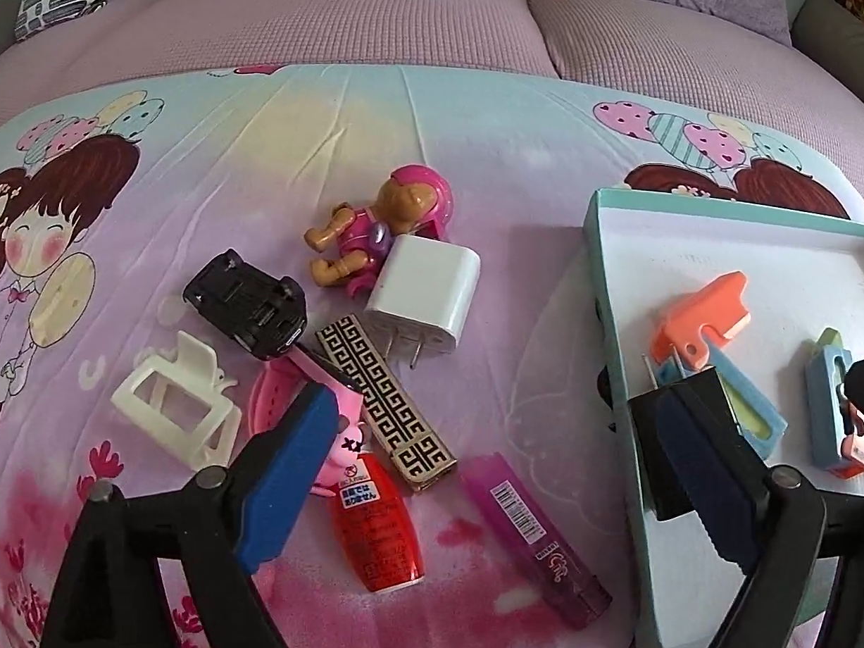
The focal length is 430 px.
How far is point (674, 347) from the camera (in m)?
0.184
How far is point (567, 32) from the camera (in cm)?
52.0
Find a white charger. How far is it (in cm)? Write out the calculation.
Pixel: (420, 298)
Opposite edges: (407, 342), (439, 240)
Size in the image = sqrt((439 - 407)^2 + (342 - 240)^2) = 107 px
Real size ≈ 4.8 cm
Distance from the camera = focal length * real size / size in the image = 430 * 4.8 / 107 = 19.3 cm
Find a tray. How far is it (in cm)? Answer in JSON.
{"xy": [815, 270], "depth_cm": 25.0}
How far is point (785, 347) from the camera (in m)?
0.209
